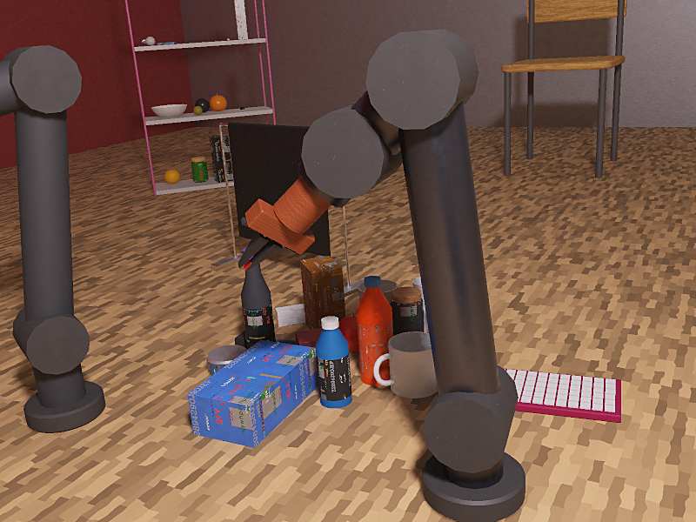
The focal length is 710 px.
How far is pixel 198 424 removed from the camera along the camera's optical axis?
1181 millimetres

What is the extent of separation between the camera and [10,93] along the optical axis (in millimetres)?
1093

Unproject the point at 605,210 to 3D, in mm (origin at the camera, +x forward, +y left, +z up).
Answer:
(2405, -875, 173)

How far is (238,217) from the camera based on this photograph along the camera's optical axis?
2.04 metres

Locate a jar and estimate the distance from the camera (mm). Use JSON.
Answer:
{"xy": [407, 310], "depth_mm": 1411}

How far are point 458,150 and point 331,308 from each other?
743 mm

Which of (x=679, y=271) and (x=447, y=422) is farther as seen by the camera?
(x=679, y=271)

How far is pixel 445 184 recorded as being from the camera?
83.5cm

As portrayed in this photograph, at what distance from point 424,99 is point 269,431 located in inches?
25.25

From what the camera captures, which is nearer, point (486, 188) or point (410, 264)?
point (410, 264)

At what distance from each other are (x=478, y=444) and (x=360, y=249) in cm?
128.9

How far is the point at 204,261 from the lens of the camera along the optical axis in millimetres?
2143

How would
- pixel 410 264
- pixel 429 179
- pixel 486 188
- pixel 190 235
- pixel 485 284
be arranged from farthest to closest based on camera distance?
pixel 486 188 → pixel 190 235 → pixel 410 264 → pixel 485 284 → pixel 429 179

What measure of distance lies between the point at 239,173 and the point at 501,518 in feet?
4.26

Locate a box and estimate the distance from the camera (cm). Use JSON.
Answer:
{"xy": [253, 392], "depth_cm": 115.8}

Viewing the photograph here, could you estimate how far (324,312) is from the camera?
151.7 centimetres

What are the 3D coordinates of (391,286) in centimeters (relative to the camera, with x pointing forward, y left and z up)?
(154.0, -9.5, -5.6)

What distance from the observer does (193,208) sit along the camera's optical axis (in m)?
2.85

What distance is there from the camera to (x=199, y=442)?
1169mm

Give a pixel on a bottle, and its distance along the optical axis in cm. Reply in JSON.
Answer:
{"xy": [333, 365], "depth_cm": 122.1}
